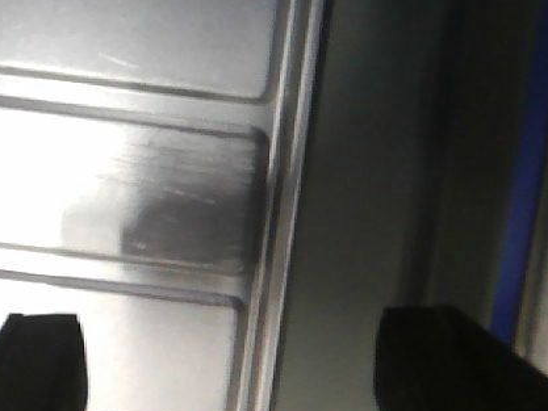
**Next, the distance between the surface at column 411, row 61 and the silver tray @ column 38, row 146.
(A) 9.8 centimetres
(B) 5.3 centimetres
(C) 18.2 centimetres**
A

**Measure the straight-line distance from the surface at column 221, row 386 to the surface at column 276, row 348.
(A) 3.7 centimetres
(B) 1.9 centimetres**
B

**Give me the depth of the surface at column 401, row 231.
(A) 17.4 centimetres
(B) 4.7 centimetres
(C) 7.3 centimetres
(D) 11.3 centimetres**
A

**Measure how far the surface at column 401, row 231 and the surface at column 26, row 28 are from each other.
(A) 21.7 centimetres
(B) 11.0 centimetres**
B

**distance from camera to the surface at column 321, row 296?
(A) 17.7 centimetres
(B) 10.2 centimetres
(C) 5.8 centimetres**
A

